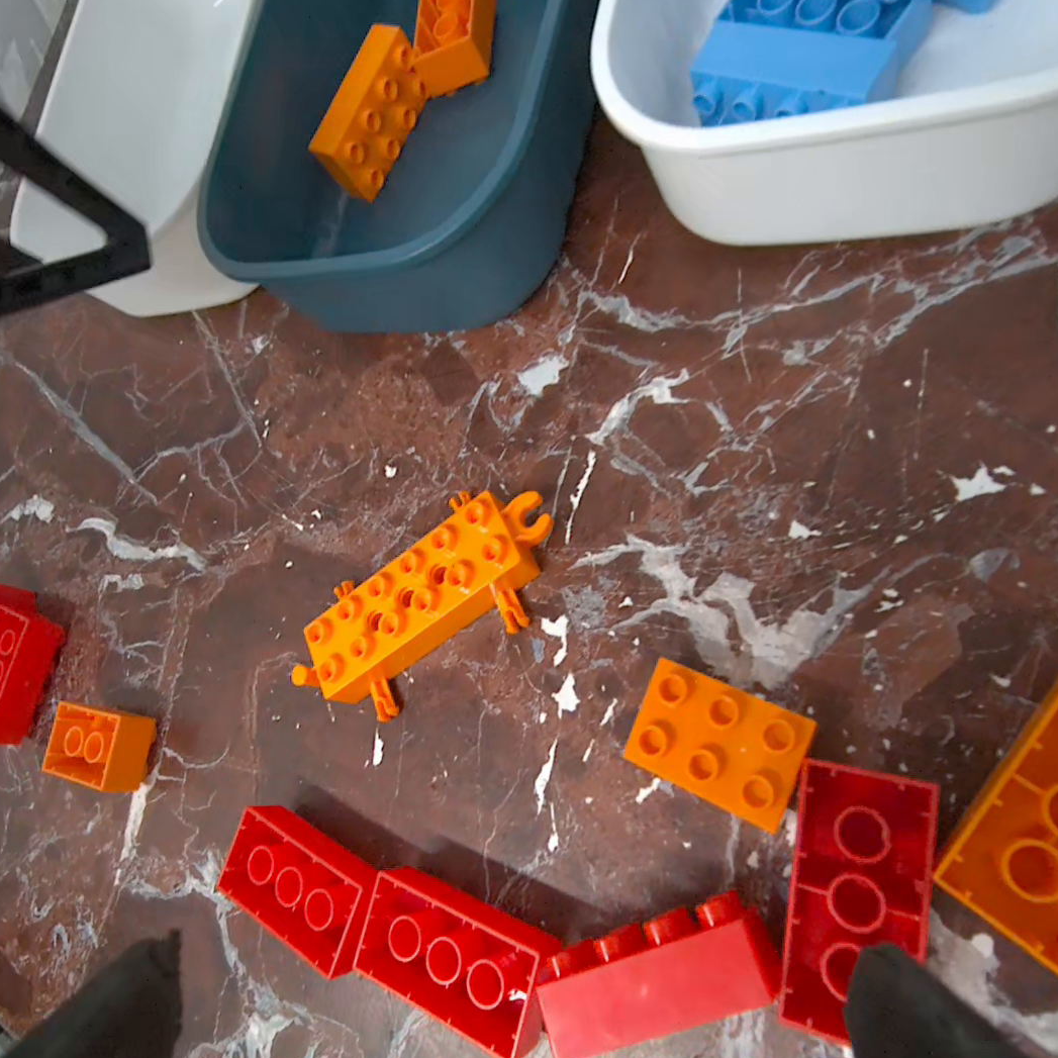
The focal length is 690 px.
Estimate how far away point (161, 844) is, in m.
0.318
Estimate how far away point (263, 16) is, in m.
0.314
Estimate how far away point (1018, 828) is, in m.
0.168
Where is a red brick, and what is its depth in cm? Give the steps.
Location: (661, 986)
Opposite edges: (542, 1009), (771, 942)
Size in the image = √((771 − 542)² + (1009 − 942)²) = 239 px
Real size ≈ 6.6 cm
Distance = focal length × real size ÷ size in the image = 690 × 6.6 ÷ 239 = 19.1 cm
